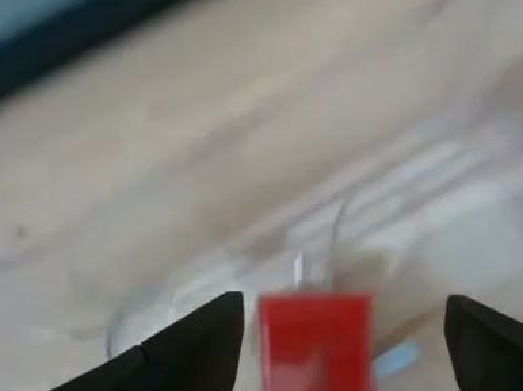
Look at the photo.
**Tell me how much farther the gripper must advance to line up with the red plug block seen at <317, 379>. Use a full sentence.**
The approach depth from the fingertips to the red plug block seen at <317, 379> is about 4.6 cm.

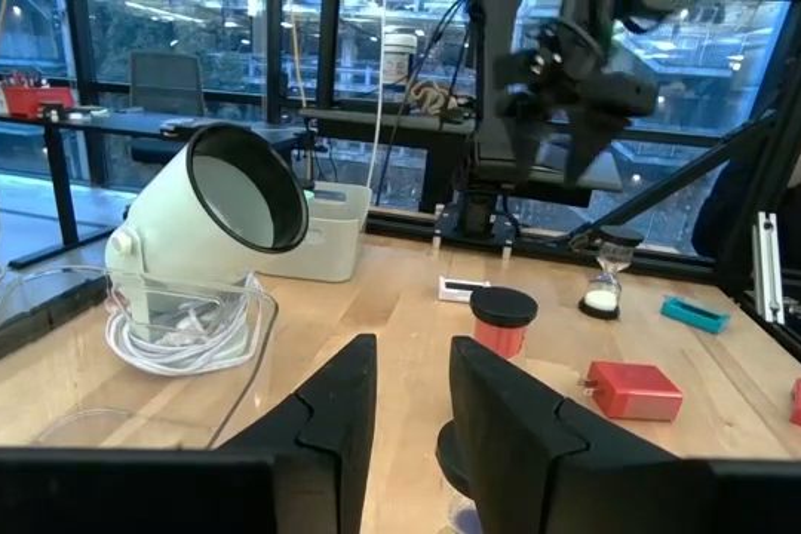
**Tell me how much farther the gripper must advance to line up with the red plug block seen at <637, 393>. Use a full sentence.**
The approach depth from the fingertips to the red plug block seen at <637, 393> is about 22.2 cm.

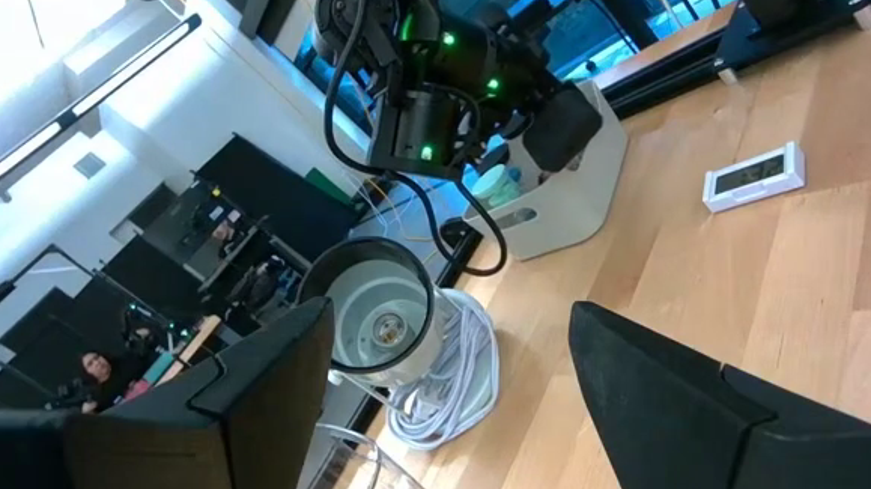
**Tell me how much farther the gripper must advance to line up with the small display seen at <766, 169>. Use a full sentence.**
The approach depth from the fingertips to the small display seen at <766, 169> is about 25.3 cm.

